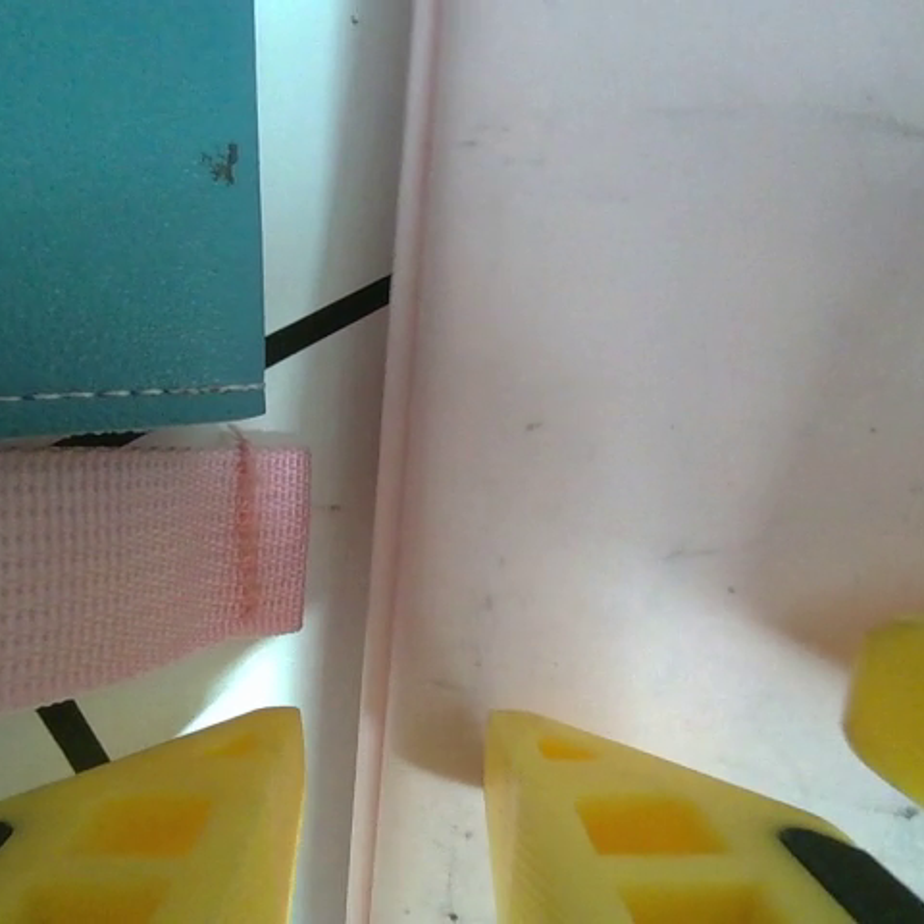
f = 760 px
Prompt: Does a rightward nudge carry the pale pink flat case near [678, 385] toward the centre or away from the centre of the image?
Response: away from the centre

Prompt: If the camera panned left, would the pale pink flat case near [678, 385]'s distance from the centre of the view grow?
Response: yes

